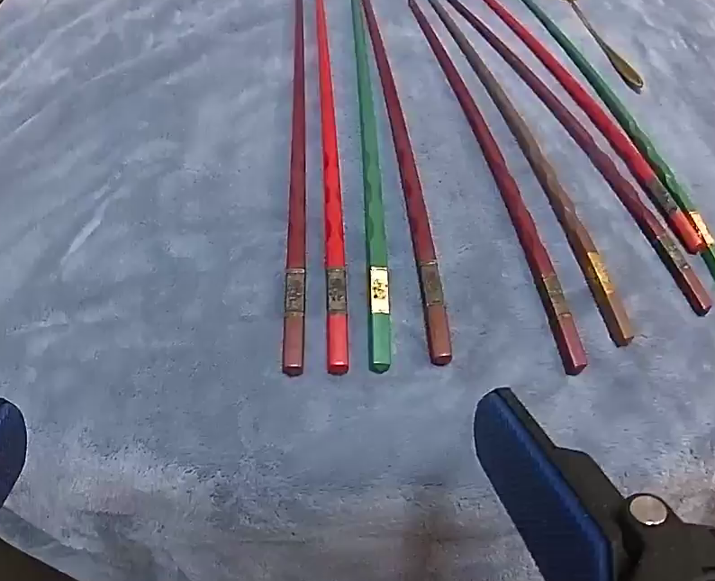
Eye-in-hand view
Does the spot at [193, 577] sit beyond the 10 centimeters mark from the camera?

Yes

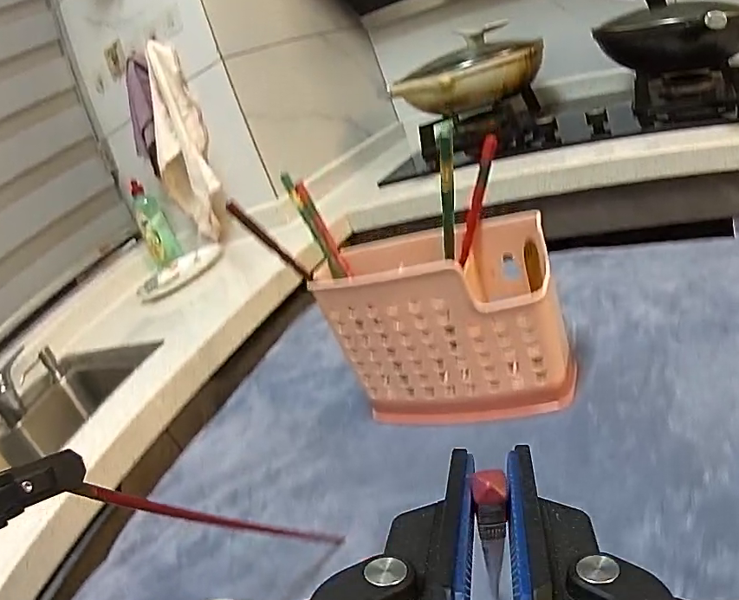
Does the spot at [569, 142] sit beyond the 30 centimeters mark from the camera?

Yes

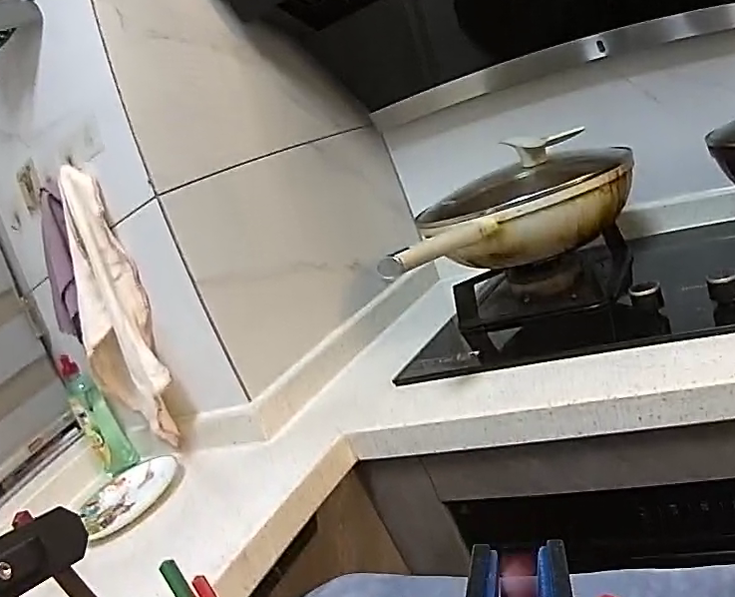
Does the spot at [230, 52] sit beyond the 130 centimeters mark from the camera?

No

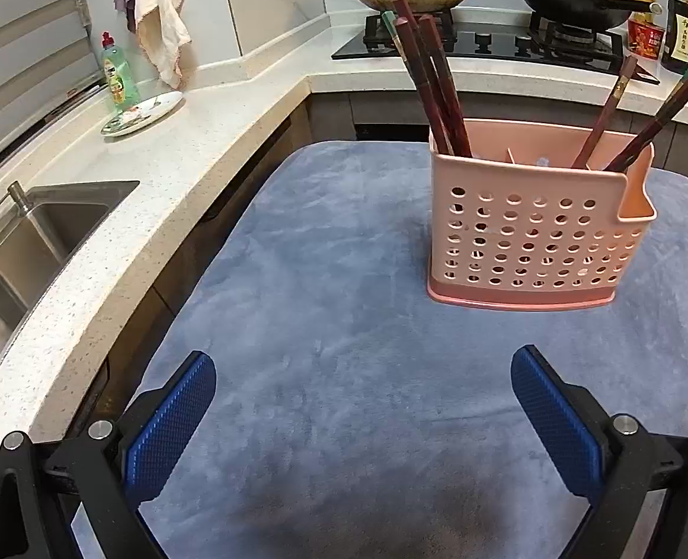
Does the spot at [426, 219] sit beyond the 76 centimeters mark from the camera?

No

